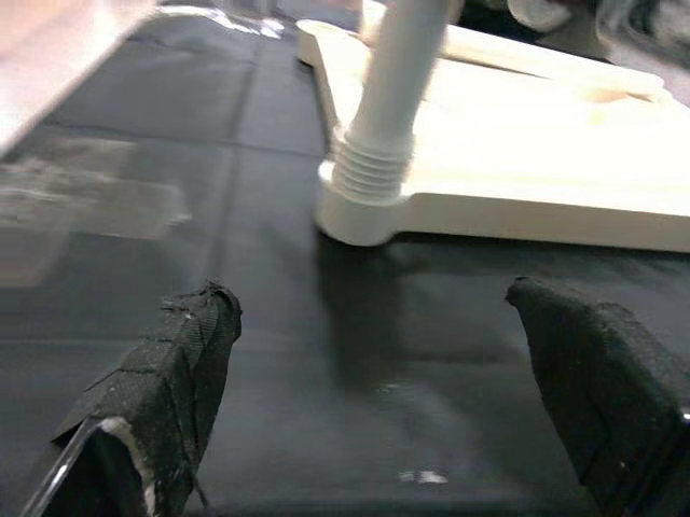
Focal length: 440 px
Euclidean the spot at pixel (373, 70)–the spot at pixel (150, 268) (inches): 5.8
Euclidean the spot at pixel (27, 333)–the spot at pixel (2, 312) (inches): 0.7
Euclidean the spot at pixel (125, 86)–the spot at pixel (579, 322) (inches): 16.0
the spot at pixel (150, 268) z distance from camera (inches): 8.7
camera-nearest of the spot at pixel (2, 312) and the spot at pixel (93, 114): spot at pixel (2, 312)
